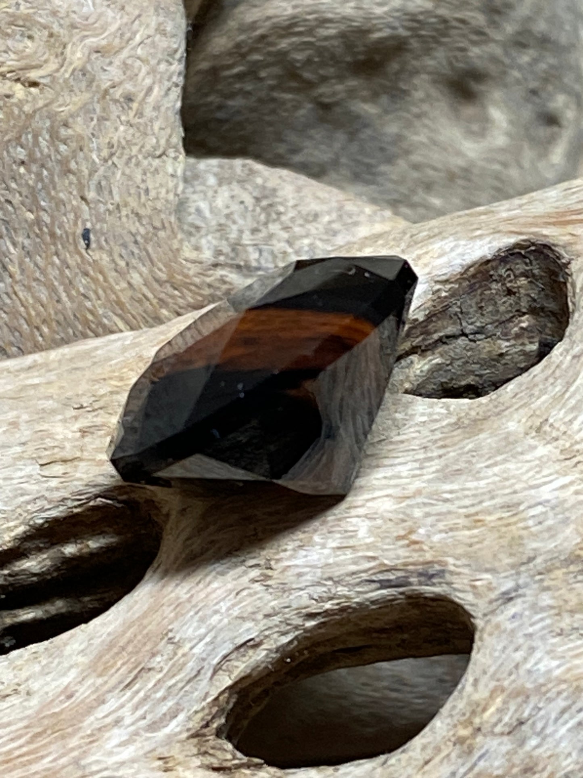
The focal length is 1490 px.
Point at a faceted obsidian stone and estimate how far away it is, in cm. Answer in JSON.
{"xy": [272, 380], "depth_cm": 8.4}
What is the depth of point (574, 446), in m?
0.087
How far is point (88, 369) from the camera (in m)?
0.105
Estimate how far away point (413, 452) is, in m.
0.091
